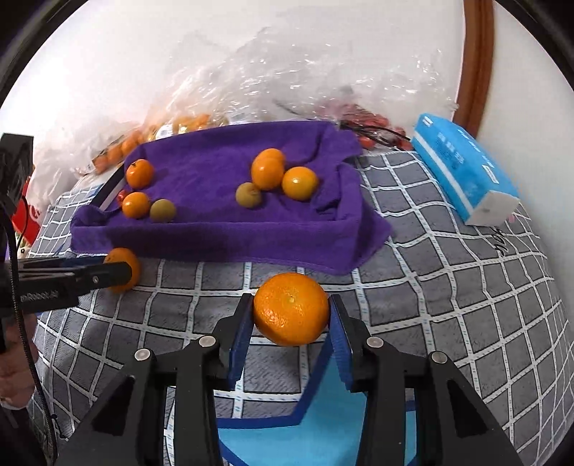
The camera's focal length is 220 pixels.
Prompt: Compared with the spot at <297, 109>, is the spot at <131, 285> closer to the camera? (yes/no)
Response: Yes.

Prompt: What is the direct line distance between the spot at <328, 117> and the spot at <303, 421>, in cm? Use a full sentence.
Response: Between the spot at <328, 117> and the spot at <303, 421>, the distance is 34.8 cm.

Prompt: How much distance separates the camera from the spot at <328, 117>, in cm? Use a full sentence.
Response: The distance between the lens and the spot at <328, 117> is 28.5 cm.

Prompt: Is the spot at <178, 188> set back farther from the camera than the spot at <230, 218>? (yes/no)
Response: Yes.

Prompt: ok so the spot at <304, 101> and the spot at <303, 421>, which one is further away from the camera in this shot
Use a full sentence.
Response: Looking at the spot at <304, 101> and the spot at <303, 421>, the one further back is the spot at <304, 101>.

Prompt: I'd like to know the distance between the spot at <178, 188> and the spot at <131, 285>. [cm] Use a full sentence.
Response: The segment joining the spot at <178, 188> and the spot at <131, 285> has a length of 13.8 cm.

